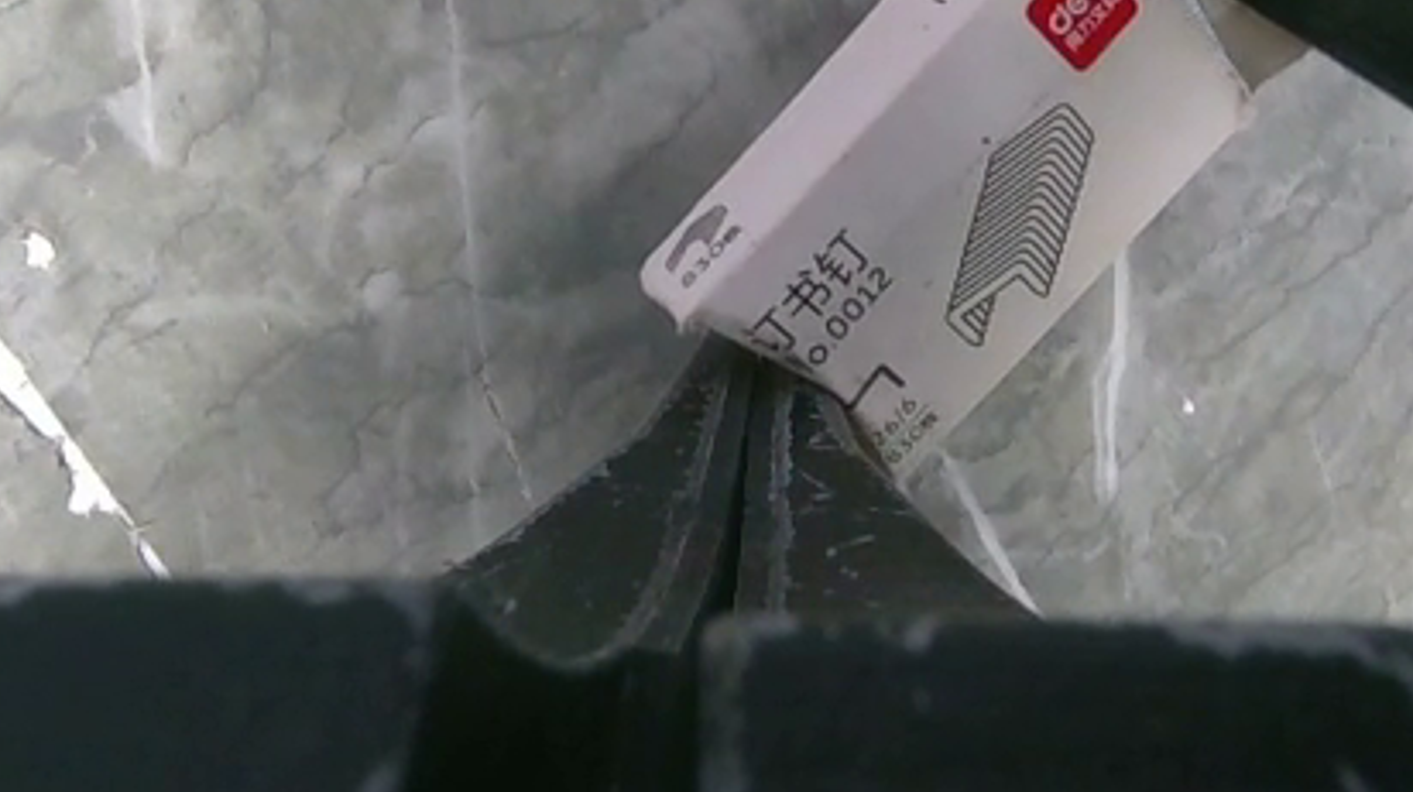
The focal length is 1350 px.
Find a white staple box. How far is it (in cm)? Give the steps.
Pixel: (962, 173)
Endpoints: (881, 1), (1134, 238)
Span in the image = sqrt((1134 - 881)^2 + (238 - 1)^2) = 347 px
Real span ≈ 3.3 cm
Distance from the camera = focal length * real span / span in the image = 1350 * 3.3 / 347 = 12.8 cm
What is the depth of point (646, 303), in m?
0.149
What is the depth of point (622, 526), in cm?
8.9
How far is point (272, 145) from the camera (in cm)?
13.2
